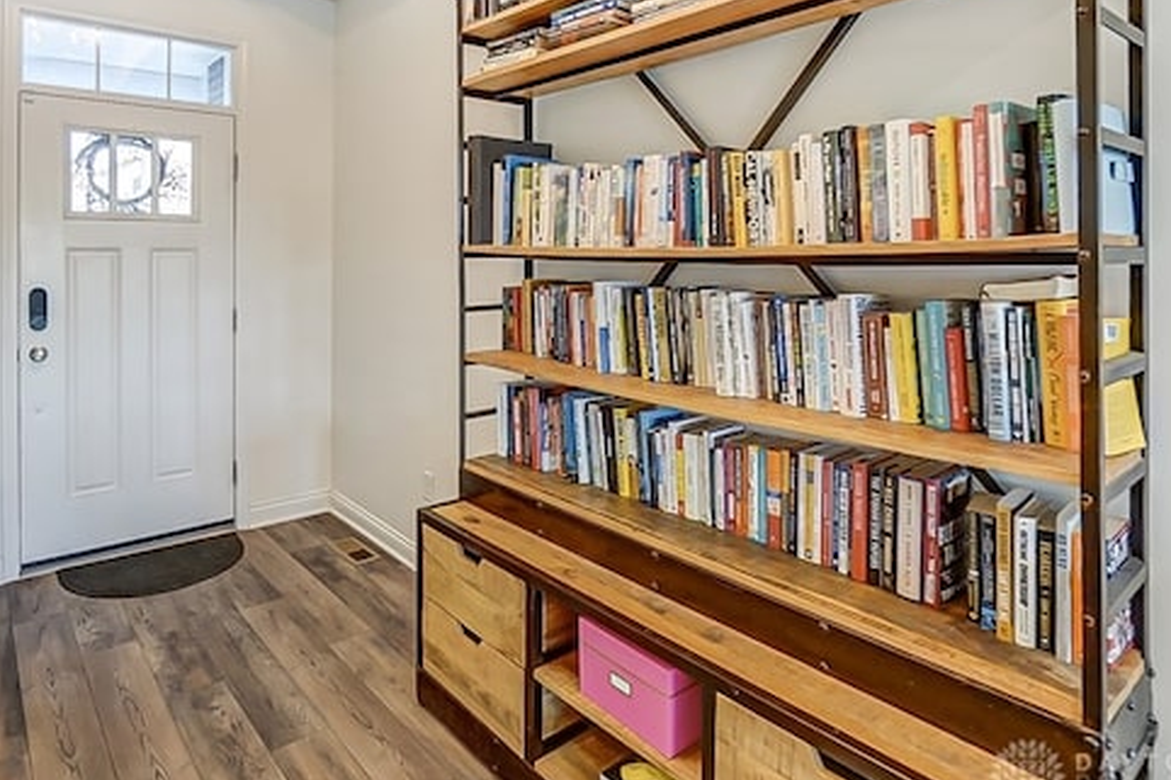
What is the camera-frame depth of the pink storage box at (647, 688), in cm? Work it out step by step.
Edges: (577, 641), (701, 733)
Actual span across the view ≈ 31.6 cm
Span in the image = √((701 - 577)² + (733 - 641)²) = 154 px
Focal length ≈ 740 px
Depth = focal length × actual span / span in the image = 740 × 31.6 / 154 = 151.8 cm
